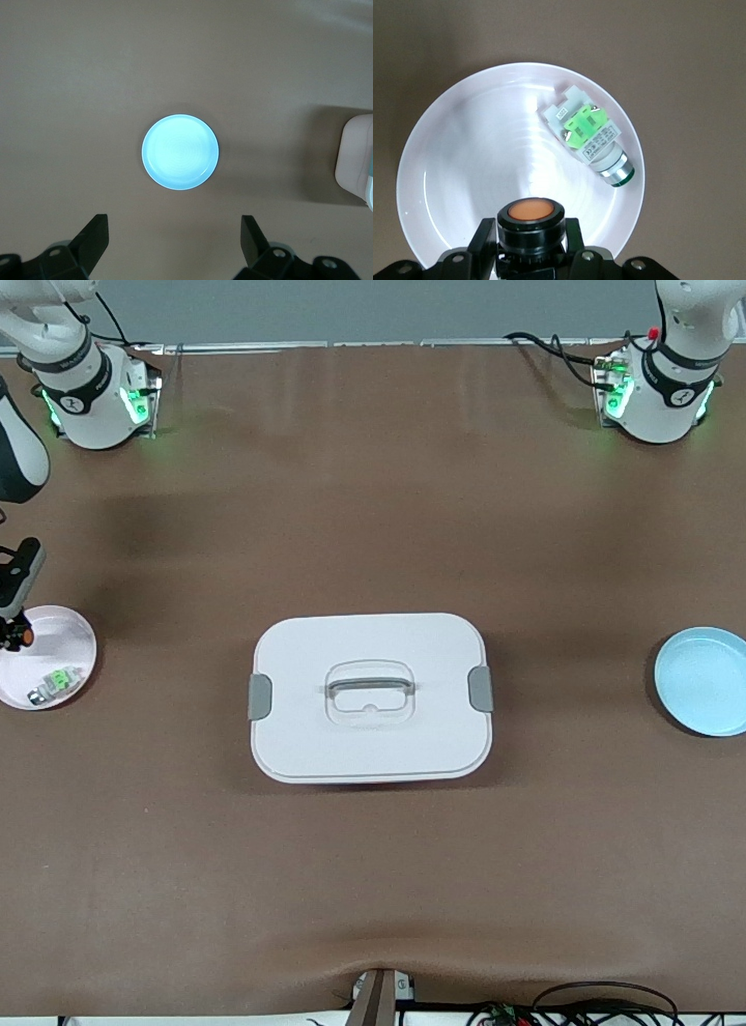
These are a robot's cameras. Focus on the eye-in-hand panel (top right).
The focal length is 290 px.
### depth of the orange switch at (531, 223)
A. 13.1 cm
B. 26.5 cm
A

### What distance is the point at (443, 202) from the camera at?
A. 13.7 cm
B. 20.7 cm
B

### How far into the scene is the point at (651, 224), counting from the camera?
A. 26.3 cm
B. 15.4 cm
A

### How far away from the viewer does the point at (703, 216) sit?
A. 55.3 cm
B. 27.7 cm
B

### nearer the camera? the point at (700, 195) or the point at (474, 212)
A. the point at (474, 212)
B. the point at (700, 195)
A

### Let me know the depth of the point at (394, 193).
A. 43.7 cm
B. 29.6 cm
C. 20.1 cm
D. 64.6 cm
C

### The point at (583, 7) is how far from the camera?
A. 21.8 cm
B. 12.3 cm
A

